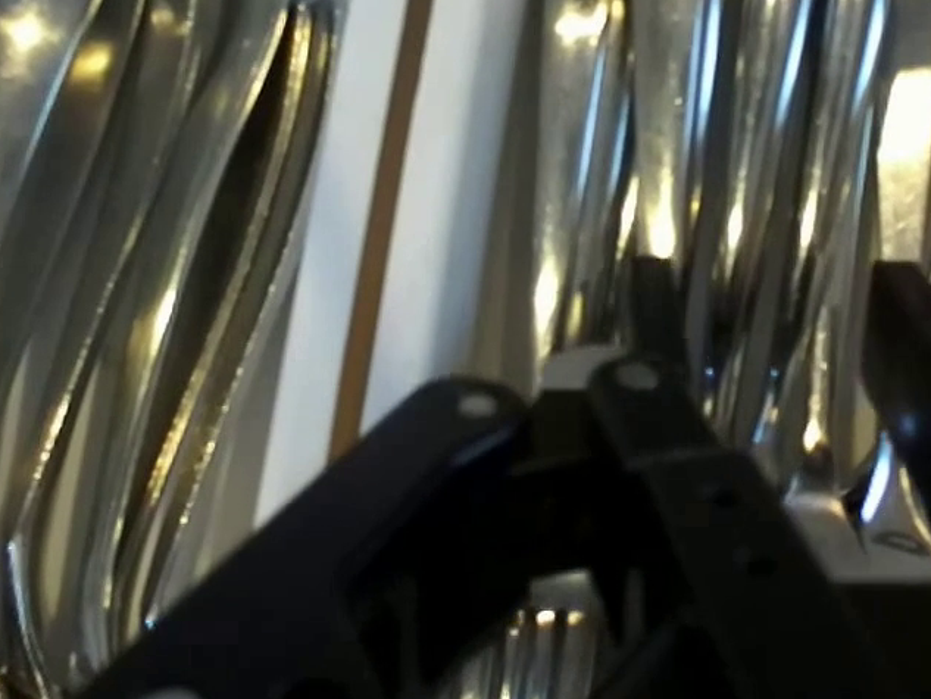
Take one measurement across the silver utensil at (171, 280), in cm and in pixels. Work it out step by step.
Physical size ≈ 1.5 cm
Opposite edges: (132, 270), (223, 294)
Size in the image = √((223 − 132)² + (294 − 270)²) = 94 px
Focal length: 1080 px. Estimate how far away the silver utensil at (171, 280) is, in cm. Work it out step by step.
Depth = focal length × physical size / size in the image = 1080 × 1.5 / 94 = 17.2 cm
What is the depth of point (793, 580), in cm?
8.5
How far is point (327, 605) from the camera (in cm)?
8.9
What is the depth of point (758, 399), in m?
0.188
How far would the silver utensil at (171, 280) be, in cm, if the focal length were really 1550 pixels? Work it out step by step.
Depth = focal length × physical size / size in the image = 1550 × 1.5 / 94 = 24.7 cm
